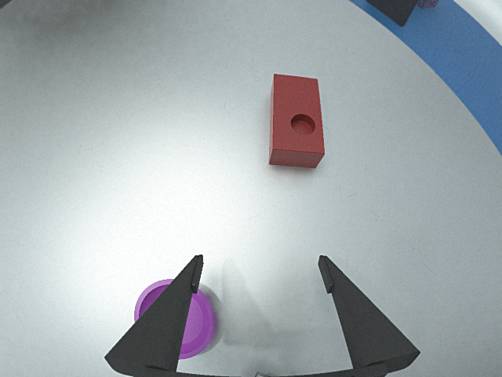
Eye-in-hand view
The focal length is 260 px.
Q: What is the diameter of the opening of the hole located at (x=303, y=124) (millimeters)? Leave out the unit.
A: 21
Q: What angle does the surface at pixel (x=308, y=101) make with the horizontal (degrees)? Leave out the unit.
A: 0
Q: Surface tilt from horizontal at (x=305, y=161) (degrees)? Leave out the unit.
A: 90
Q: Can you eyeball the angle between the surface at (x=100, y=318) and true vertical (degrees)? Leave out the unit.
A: 90
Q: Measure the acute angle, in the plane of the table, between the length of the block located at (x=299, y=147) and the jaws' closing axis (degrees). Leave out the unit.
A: 87
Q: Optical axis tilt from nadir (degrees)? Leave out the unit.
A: 20
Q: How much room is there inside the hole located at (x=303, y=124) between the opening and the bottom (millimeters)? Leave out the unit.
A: 10
